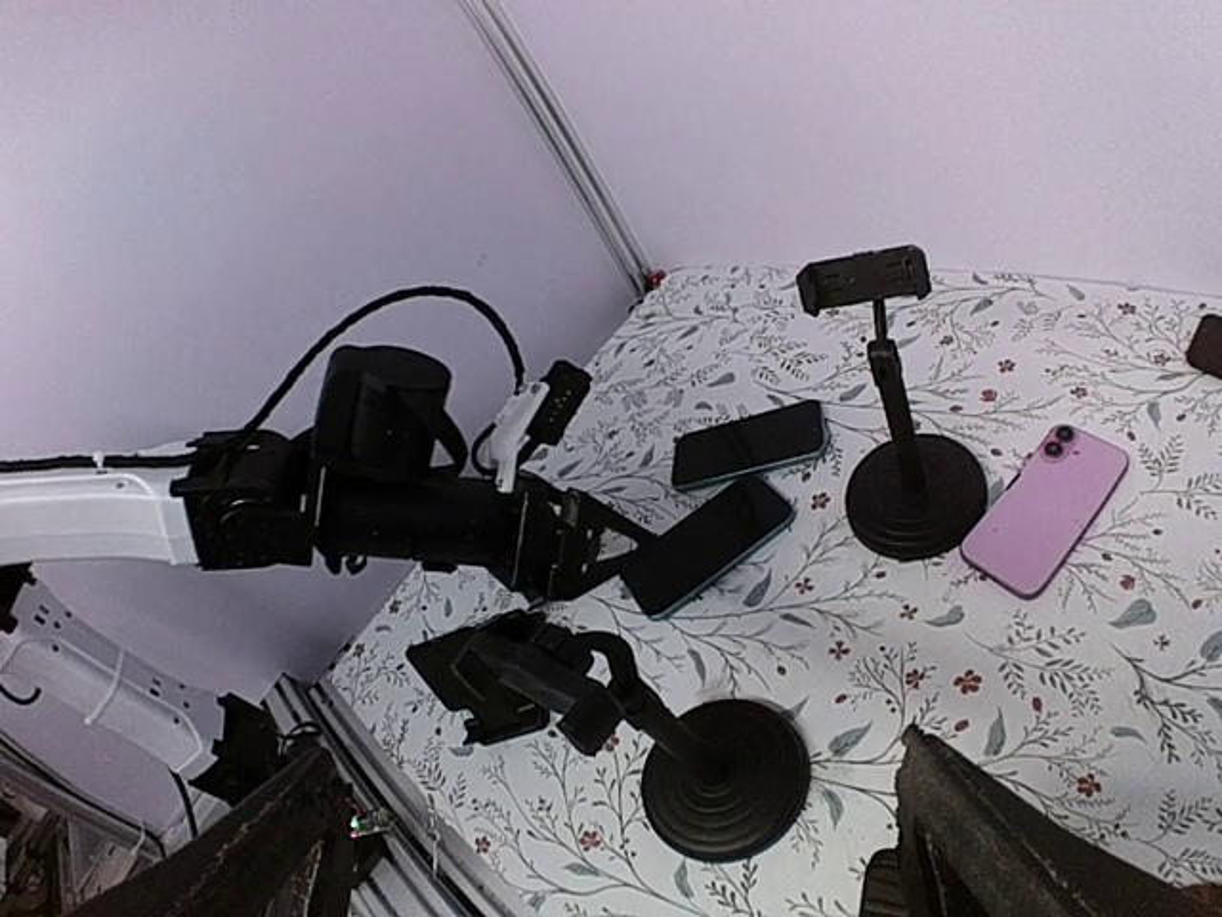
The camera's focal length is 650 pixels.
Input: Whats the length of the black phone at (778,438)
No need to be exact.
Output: 145 mm, roughly.
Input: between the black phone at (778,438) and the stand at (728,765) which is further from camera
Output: The black phone is further.
